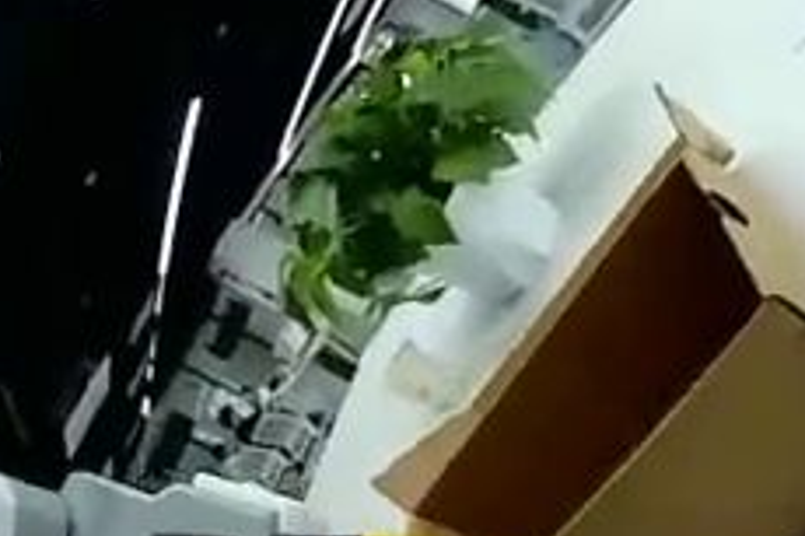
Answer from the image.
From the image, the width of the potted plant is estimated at sixteen centimetres.
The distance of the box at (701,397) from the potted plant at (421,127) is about fifty-eight centimetres.
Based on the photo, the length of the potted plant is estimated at thirty-seven centimetres.
